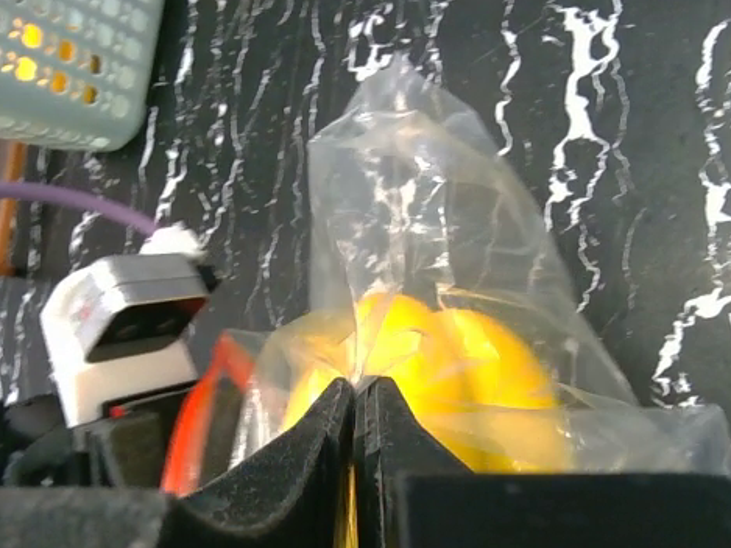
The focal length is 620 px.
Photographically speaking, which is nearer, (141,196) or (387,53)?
(387,53)

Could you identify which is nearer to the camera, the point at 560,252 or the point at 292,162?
the point at 560,252

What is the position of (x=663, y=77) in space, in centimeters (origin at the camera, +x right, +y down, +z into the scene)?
(12.3, -8.1, 25.3)

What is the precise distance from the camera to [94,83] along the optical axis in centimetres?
46.6

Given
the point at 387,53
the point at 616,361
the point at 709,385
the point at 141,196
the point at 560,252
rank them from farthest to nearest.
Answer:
the point at 141,196
the point at 387,53
the point at 560,252
the point at 616,361
the point at 709,385

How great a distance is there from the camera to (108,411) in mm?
243

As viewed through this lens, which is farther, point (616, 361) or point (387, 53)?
point (387, 53)

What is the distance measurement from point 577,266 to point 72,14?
38.8 cm

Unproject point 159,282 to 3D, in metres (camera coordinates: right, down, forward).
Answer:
(-0.079, 0.004, 0.238)

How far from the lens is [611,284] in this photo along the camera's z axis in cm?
25.3

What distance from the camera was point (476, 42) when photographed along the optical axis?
1.035 ft

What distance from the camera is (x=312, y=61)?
15.46 inches

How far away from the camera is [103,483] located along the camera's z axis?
0.765ft

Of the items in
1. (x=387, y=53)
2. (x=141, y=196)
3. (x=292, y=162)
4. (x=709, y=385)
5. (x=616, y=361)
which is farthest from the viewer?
(x=141, y=196)

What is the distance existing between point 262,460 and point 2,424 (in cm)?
24.3

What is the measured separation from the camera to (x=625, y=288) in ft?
0.817

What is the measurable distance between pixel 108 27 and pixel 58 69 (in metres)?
0.051

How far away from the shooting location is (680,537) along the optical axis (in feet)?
0.117

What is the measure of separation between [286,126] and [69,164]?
0.297 meters

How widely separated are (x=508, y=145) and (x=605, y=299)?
0.089 meters

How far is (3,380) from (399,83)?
0.528 metres

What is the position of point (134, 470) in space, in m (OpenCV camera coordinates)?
(-0.087, 0.075, 0.231)

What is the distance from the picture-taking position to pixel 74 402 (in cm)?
23.5
